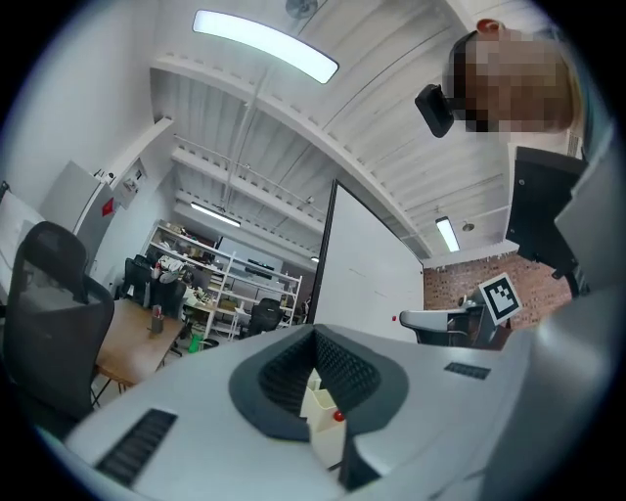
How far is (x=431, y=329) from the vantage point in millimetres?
167

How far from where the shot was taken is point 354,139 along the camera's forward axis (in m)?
1.676

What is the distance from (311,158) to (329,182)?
55.7cm

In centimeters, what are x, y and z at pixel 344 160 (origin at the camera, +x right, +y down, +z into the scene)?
(40.8, -117.2, 177.1)

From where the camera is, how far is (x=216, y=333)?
3186 mm

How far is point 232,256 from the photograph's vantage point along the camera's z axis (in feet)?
12.777

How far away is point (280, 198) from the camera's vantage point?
3.172m

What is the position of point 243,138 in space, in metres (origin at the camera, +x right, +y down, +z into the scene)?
(-1.103, -1.725, 1.854)

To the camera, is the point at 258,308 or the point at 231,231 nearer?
the point at 258,308

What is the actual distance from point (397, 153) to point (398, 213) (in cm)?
107.4

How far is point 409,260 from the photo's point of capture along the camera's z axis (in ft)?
3.723

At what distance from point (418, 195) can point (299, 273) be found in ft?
16.893

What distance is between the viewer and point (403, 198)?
2.424 meters

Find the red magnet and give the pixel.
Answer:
(338, 416)

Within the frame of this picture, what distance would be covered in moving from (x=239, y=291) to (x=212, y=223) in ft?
9.230

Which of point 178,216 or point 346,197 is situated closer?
point 346,197

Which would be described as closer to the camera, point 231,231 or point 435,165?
point 435,165

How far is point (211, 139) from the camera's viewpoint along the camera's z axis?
187.8cm
